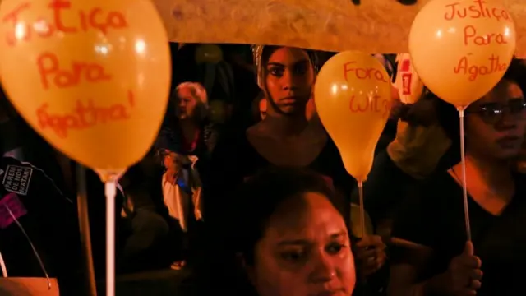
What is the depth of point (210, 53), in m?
1.699
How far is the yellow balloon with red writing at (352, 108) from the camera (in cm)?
169.6
